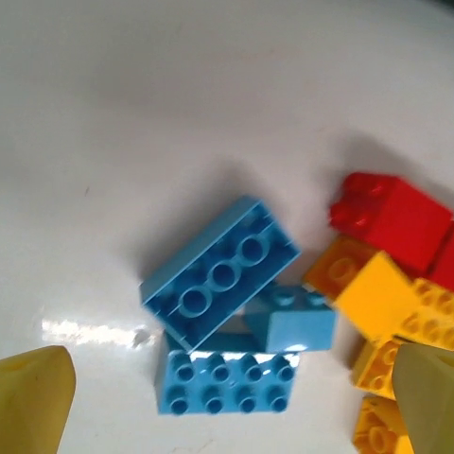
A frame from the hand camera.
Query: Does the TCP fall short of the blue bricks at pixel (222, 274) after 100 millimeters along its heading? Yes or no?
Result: no
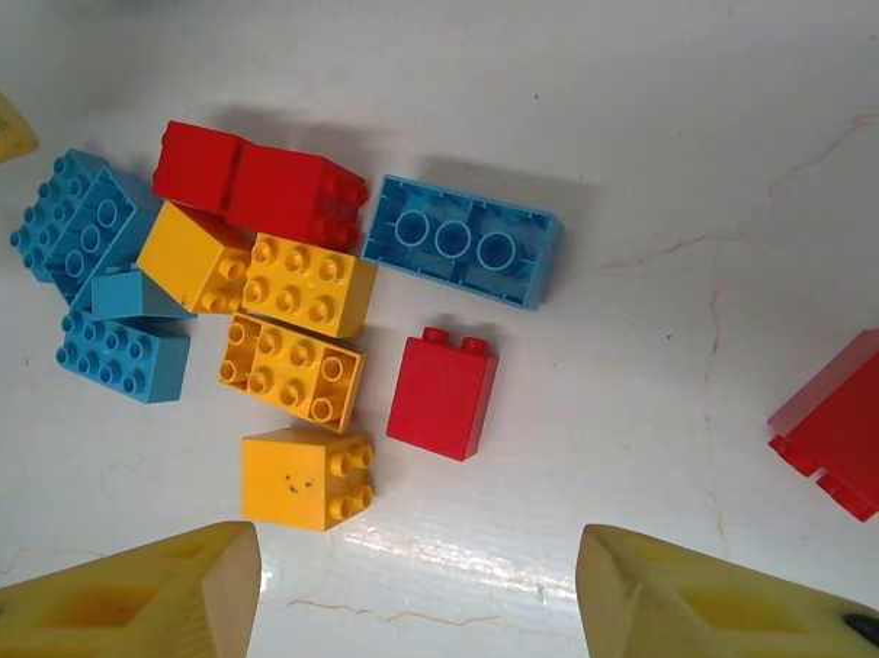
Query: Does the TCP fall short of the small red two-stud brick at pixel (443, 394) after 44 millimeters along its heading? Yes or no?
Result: yes
